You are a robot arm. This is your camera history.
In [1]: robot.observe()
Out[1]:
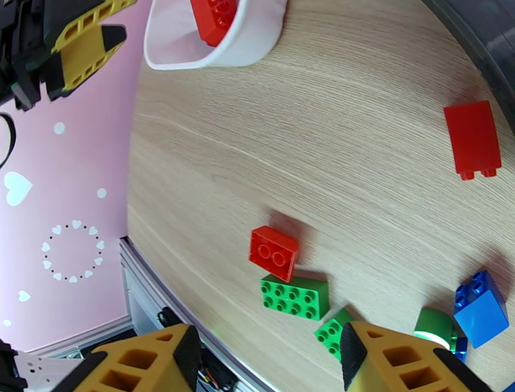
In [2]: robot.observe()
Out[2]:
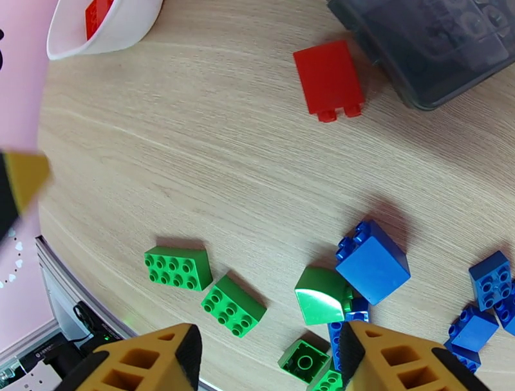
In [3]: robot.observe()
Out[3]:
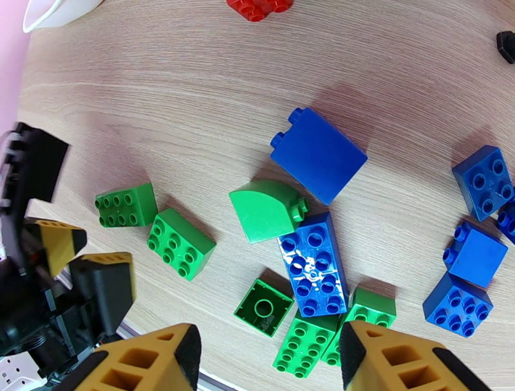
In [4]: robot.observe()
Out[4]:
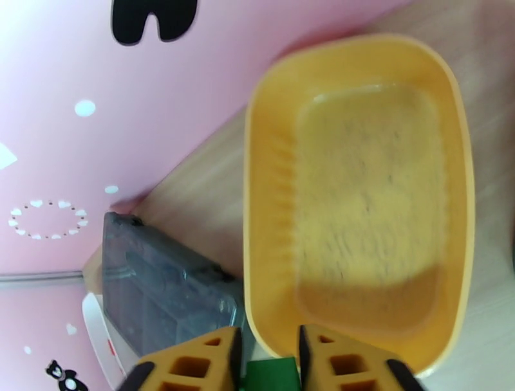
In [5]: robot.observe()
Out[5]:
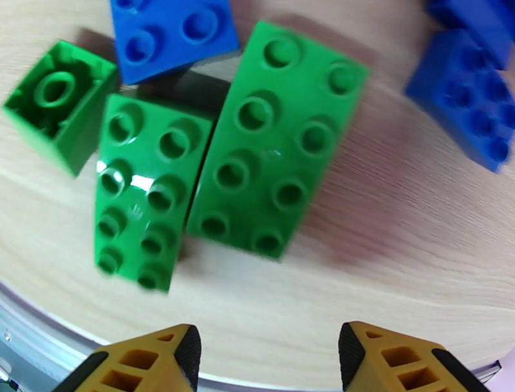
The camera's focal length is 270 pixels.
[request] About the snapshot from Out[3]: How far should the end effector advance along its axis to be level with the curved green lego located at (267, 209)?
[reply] about 6.9 cm
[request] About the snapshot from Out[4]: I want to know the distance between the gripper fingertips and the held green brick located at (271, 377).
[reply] about 1.8 cm
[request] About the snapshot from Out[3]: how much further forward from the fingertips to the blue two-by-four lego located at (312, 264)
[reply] about 6.5 cm
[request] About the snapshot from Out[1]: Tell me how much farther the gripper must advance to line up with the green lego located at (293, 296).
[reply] about 10.9 cm
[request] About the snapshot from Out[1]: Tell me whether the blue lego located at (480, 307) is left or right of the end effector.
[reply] right
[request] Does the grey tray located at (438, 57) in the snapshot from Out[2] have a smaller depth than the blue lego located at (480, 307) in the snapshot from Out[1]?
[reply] yes
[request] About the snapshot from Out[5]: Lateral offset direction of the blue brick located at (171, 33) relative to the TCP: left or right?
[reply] left
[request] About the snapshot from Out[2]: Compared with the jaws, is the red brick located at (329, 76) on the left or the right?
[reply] right
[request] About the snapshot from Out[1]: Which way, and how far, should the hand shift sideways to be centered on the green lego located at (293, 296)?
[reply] right: 2.3 cm
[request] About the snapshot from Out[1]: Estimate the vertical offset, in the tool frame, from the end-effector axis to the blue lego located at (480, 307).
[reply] down: 2.8 cm
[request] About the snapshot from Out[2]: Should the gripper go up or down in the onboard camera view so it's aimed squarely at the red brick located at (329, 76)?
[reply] up
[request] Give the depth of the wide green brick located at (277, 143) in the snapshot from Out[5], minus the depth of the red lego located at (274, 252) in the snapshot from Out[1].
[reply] -16.6 cm
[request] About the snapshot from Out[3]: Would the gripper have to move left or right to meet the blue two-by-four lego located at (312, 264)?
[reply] right
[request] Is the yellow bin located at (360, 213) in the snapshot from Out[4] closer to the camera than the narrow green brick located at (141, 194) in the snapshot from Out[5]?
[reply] no
